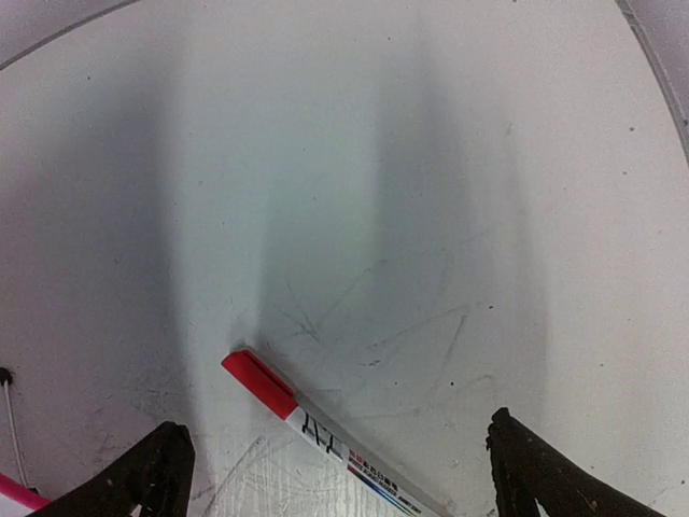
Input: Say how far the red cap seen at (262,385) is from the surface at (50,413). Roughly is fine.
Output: 17 cm
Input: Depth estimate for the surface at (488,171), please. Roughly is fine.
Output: 19 cm
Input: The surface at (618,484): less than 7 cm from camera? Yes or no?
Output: no
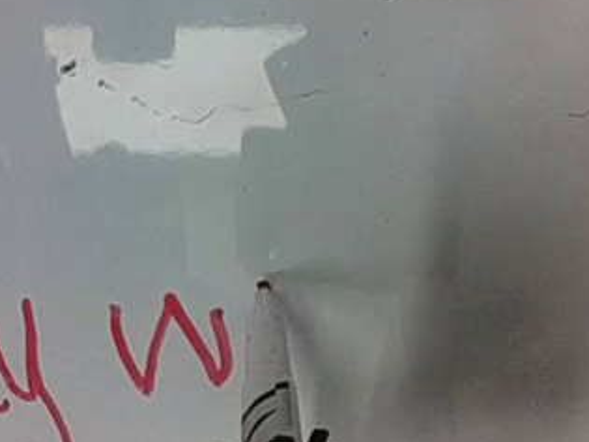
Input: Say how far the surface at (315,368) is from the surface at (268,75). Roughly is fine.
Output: 7 cm
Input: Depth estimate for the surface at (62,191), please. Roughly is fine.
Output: 15 cm
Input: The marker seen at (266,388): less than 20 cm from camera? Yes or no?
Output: yes
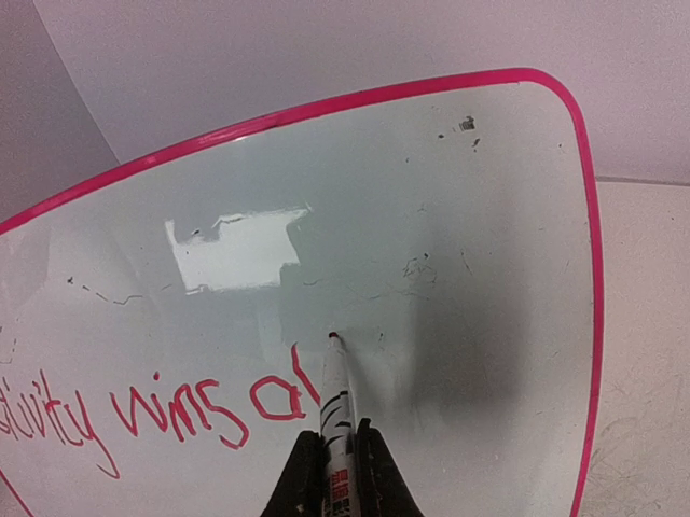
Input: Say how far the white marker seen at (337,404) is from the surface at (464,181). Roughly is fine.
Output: 9 cm
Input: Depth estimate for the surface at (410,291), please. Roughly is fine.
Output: 14 cm
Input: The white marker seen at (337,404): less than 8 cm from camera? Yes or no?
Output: no
